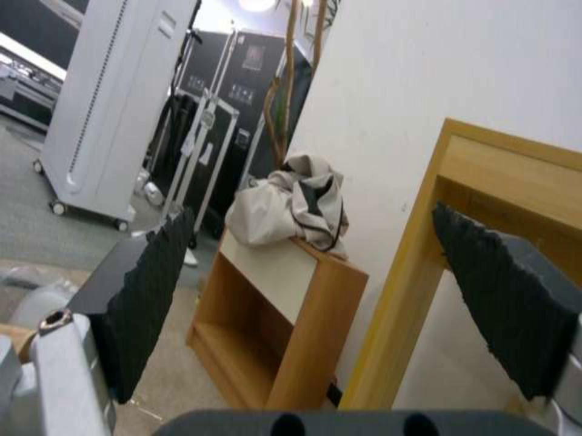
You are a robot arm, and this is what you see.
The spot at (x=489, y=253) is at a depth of 0.10 m.
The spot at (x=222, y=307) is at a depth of 1.10 m.
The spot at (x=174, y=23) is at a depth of 1.46 m.
